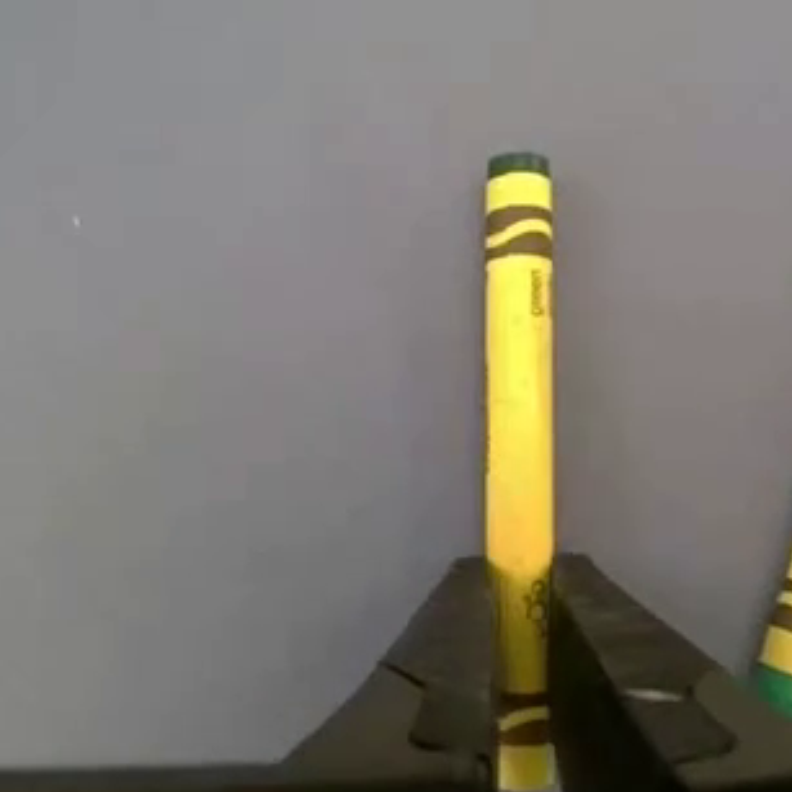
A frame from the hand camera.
What distance is the yellow crayon at pixel 519,181 from the camera at? Measure in centimeters.
Answer: 10.6 cm
What does the yellow crayon at pixel 519,181 measure lengthwise? Measure in centimeters.
Answer: 8.0 cm
